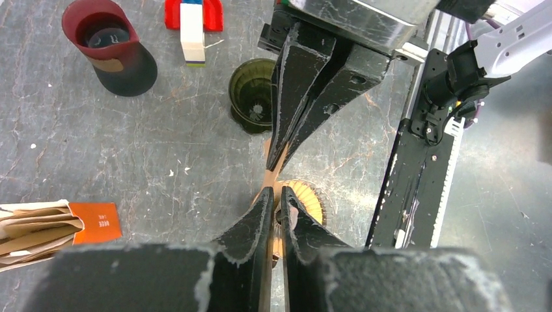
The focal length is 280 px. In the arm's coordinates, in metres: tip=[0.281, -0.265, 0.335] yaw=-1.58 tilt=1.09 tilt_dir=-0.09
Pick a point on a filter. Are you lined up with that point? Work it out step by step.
Filter: pixel (276, 170)
Spot straight below the gripper: (247, 208)
Gap right in the picture ≈ 0.009 m
Gap up in the picture ≈ 0.022 m
Picture right, in the arm's axes = (cos(yaw), sin(yaw)) = (cos(-1.58), sin(-1.58)) = (-0.009, -1.000)
Picture up, in the arm's axes = (-sin(yaw), cos(yaw)) = (1.000, -0.009)
Move = gap right * picture right + gap up * picture up = 0.009 * (-0.009, -1.000) + 0.022 * (1.000, -0.009) = (0.022, -0.009) m
Target = tip + move = (0.281, -0.265) + (0.022, -0.009) = (0.303, -0.274) m
Length of the move = sqrt(0.022^2 + (-0.009)^2) = 0.024 m
Lined up (within 0.02 m)? 0.024 >= 0.02, so no
